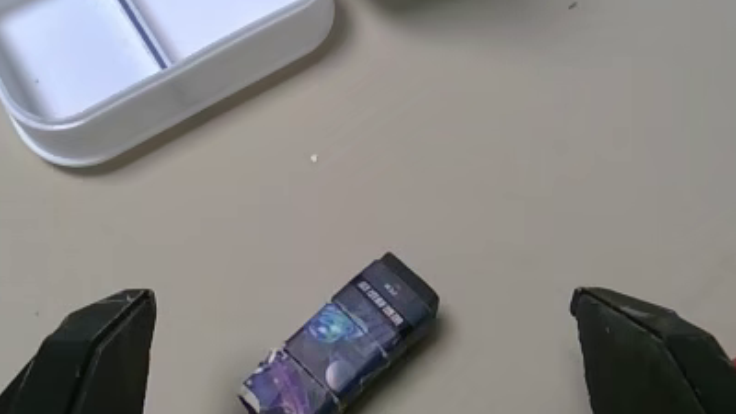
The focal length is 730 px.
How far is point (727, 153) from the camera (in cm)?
15.9
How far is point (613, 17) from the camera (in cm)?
17.7
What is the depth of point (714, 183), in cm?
15.7
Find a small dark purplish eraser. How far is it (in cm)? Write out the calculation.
Pixel: (311, 379)
Endpoints: (310, 320), (371, 381)
Apparent span = sqrt((371 - 310)^2 + (381 - 320)^2) = 86 px
True span ≈ 1.7 cm
Depth = focal length * true span / apparent span = 730 * 1.7 / 86 = 14.4 cm
